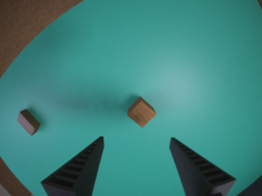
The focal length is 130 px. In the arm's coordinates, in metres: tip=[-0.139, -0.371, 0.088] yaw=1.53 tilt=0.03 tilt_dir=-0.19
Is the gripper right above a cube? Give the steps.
Cube: pixel (141, 112)
Where the gripper would land: (136, 122)
Offset right in the picture ≈ 0.007 m
Offset up in the picture ≈ 0.017 m
Picture right, in the arm's axes = (cos(yaw), sin(yaw)) = (cos(1.53), sin(1.53)) = (0.041, 0.999)
Picture up, in the arm's axes = (-sin(yaw), cos(yaw)) = (-0.999, 0.041)
Move = offset right · picture right + offset up · picture up = 0.007 · (0.041, 0.999) + 0.017 · (-0.999, 0.041) = (-0.017, 0.008) m
Goal = tip + move = (-0.139, -0.371) + (-0.017, 0.008) = (-0.156, -0.363) m
Distance to move = √((-0.017)² + 0.008²) = 0.019 m
Lined up (within 0.02 m)? 0.019 < 0.02, so yes
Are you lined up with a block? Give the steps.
Block: pixel (28, 122)
Where the gripper would land: (136, 122)
Offset right in the picture ≈ -0.221 m
Offset up in the picture ≈ -0.024 m
Picture right, in the arm's axes = (cos(yaw), sin(yaw)) = (cos(1.53), sin(1.53)) = (0.041, 0.999)
Picture up, in the arm's axes = (-sin(yaw), cos(yaw)) = (-0.999, 0.041)
Move = offset right · picture right + offset up · picture up = -0.221 · (0.041, 0.999) + (-0.024) · (-0.999, 0.041) = (0.015, -0.222) m
Goal = tip + move = (-0.139, -0.371) + (0.015, -0.222) = (-0.124, -0.593) m
Distance to move = √(0.015² + (-0.222)²) = 0.223 m
Lined up (within 0.02 m)? 0.223 ≥ 0.02, so no
